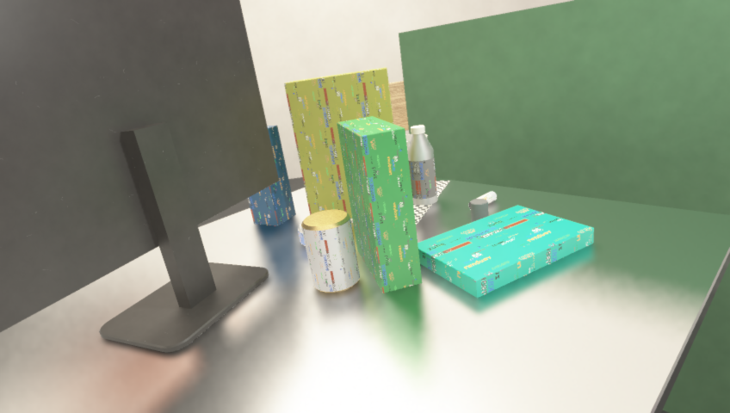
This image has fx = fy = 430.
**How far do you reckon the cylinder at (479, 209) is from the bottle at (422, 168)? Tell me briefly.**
It comes to 179 millimetres.

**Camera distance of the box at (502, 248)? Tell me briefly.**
Estimated at 647 millimetres.

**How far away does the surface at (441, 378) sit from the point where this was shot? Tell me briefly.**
Looks like 452 millimetres.

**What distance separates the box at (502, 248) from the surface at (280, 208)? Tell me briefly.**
Just about 507 millimetres.

